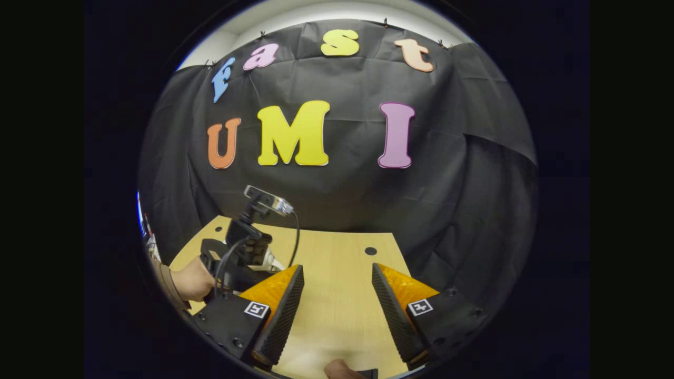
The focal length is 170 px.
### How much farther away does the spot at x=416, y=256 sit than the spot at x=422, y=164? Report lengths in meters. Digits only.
0.209

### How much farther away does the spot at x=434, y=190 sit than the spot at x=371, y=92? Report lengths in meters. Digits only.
0.165

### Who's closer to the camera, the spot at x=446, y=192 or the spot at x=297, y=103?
spot at x=297, y=103

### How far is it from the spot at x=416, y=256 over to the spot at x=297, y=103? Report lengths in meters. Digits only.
1.170

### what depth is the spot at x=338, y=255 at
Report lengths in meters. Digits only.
0.726

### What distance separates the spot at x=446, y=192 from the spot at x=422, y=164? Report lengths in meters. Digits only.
0.223

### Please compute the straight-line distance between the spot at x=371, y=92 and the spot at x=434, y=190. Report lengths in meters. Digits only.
0.631

